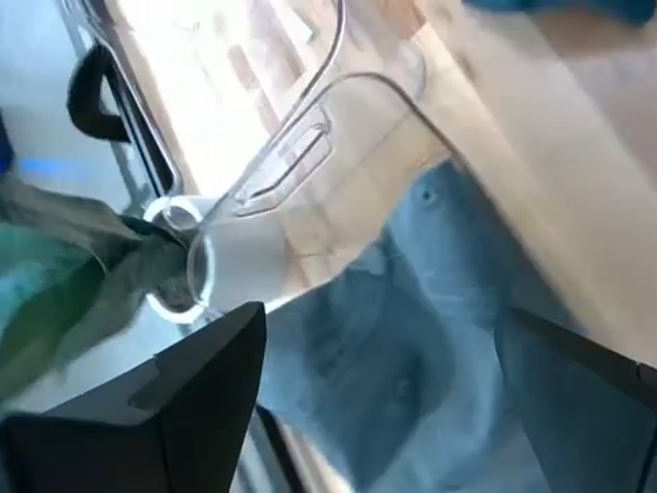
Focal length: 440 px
Determine whether the spot at pixel (378,200) is positioned at a distance of less than 30 inches from the camera.
Answer: yes
Please report the distance between the lens and the spot at pixel (349,118). Use inches.
Answer: ~12.8 inches
what depth is the spot at pixel (259,281) at
Use inches.
Answer: ~14.0 inches
How far into the scene is the spot at pixel (260,180), counting from the camera? Use inches.
Answer: ~9.8 inches
I need to know: is the spot at pixel (357,28) nearer the camera than the spot at pixel (158,45) is?
Answer: yes
